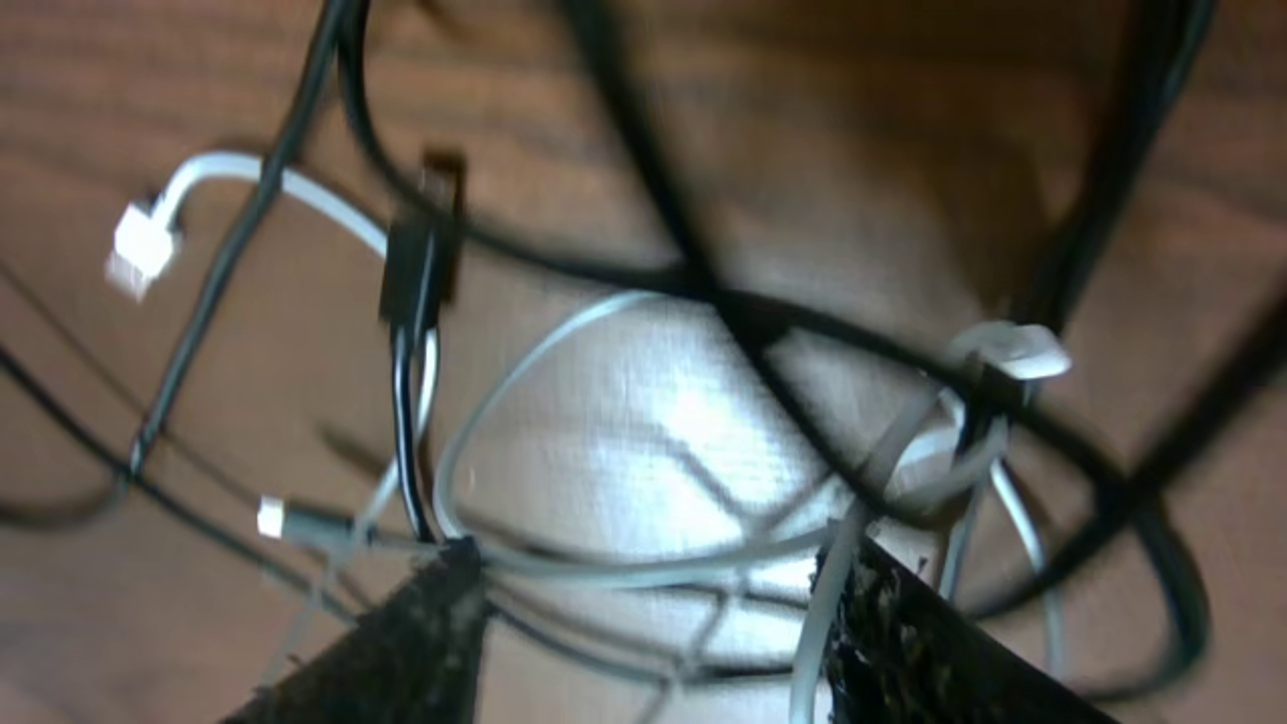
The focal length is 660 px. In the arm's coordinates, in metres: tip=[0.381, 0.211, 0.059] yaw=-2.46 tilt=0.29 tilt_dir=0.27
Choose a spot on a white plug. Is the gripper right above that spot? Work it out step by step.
White plug: pixel (145, 248)
Where the gripper would land: (714, 418)
Error right in the image ≈ -0.166 m
Error up in the image ≈ 0.035 m
Image right, in the arm's axes = (cos(yaw), sin(yaw)) = (cos(-2.46), sin(-2.46)) = (-0.777, -0.630)
Image up, in the arm's axes = (-sin(yaw), cos(yaw)) = (0.630, -0.777)
Move = error right · image right + error up · image up = -0.166 · (-0.777, -0.630) + 0.035 · (0.630, -0.777) = (0.151, 0.077) m
Goal = tip + move = (0.381, 0.211) + (0.151, 0.077) = (0.532, 0.288) m
Length of the move = √(0.151² + 0.077²) = 0.169 m
Lined up (within 0.02 m)? 0.169 ≥ 0.02, so no
